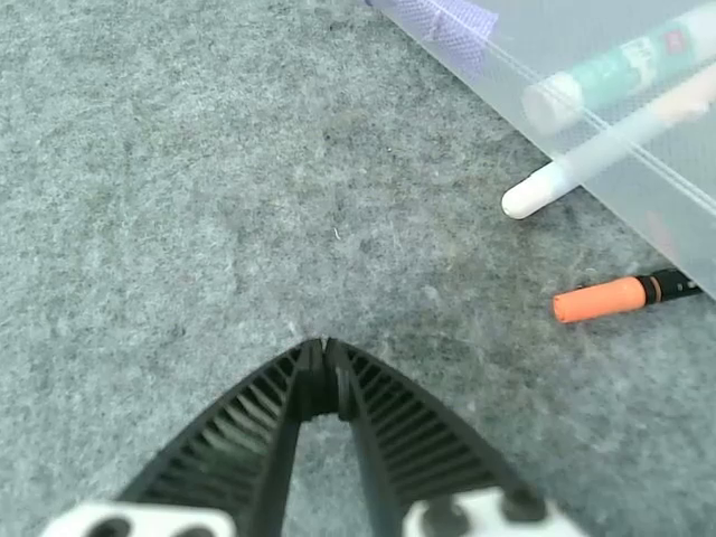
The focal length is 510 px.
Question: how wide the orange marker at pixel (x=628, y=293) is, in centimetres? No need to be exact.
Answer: That'd be about 1 centimetre.

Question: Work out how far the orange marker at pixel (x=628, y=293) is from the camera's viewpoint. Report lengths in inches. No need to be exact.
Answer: It's about 6 inches away.

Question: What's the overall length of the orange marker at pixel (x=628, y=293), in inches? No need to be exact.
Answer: It comes to about 2 inches.

